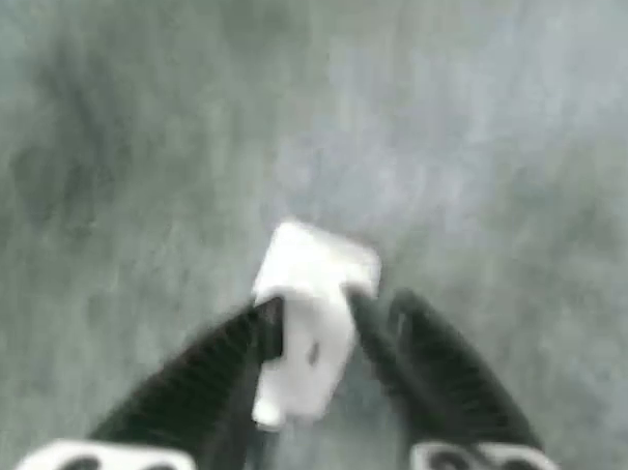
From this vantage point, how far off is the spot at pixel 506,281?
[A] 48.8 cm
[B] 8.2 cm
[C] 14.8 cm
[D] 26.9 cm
[C] 14.8 cm
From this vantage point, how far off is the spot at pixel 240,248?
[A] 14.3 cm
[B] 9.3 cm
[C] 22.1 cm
[A] 14.3 cm
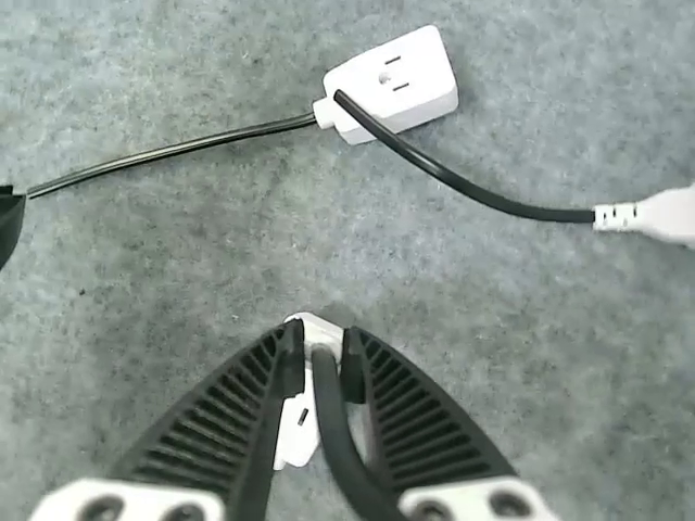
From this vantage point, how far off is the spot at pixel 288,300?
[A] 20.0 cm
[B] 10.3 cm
[A] 20.0 cm
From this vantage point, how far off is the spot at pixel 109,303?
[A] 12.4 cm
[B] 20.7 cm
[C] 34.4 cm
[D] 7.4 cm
[B] 20.7 cm
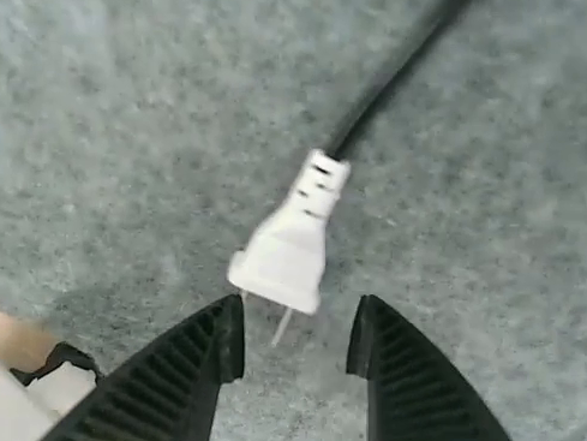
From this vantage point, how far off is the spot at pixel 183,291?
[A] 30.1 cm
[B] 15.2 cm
[B] 15.2 cm
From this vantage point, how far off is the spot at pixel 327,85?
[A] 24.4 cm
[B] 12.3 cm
[B] 12.3 cm
